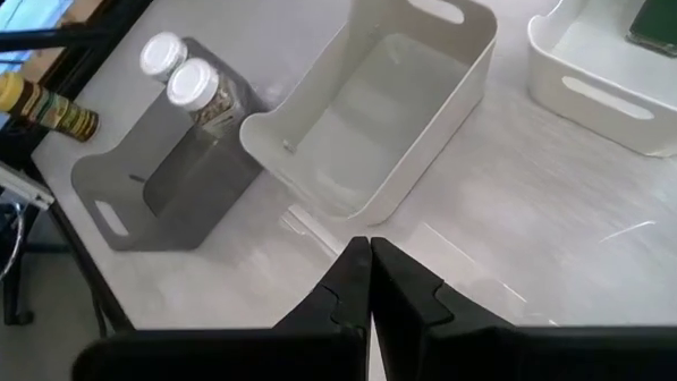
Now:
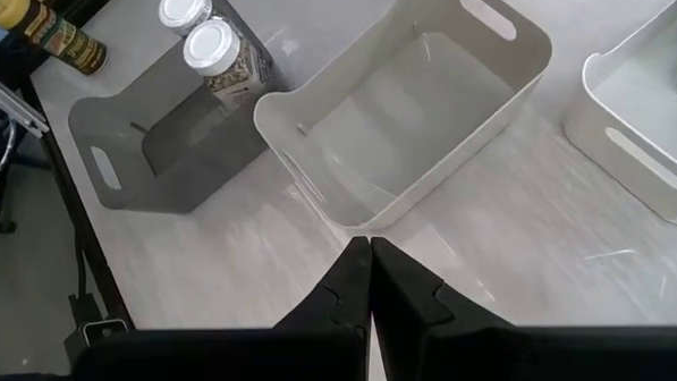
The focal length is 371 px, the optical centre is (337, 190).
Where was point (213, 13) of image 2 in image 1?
[189, 56]
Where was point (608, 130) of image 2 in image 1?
[565, 80]
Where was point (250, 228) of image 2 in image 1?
[256, 250]
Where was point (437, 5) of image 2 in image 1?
[389, 9]
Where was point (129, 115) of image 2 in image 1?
[127, 167]
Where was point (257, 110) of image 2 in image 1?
[243, 131]
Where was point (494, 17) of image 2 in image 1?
[443, 7]
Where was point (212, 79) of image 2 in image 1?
[198, 114]
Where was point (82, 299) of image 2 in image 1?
hidden
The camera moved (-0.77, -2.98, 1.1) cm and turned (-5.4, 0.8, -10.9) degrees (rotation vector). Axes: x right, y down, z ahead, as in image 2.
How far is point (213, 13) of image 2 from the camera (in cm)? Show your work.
Same point in image 1: (189, 56)
Lens distortion: small
With the camera's turn undone = (189, 56) rotated by (5.4, -0.8, 10.9) degrees = (209, -14)
Shift in y = -14 − 13 = -27 px
Pixels from centre = -14 − 190 = -204 px
Depth = (focal length × move down − pixels from centre × move ahead) ÷ shift = (371 × (-2.98) − (-204) × 1.1) ÷ (-27) = (-1105.58 − (-224.4)) ÷ (-27) = -881.18 ÷ (-27) = 32.6 cm
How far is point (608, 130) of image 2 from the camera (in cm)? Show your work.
Same point in image 1: (565, 80)
Lens distortion: small
With the camera's turn undone = (565, 80) rotated by (5.4, -0.8, 10.9) degrees = (584, 88)
Shift in y = 88 − 130 = -42 px
Pixels from centre = 88 − 190 = -102 px
Depth = (focal length × move down − pixels from centre × move ahead) ÷ shift = (371 × (-2.98) − (-102) × 1.1) ÷ (-42) = (-1105.58 − (-112.2)) ÷ (-42) = -993.38 ÷ (-42) = 23.7 cm
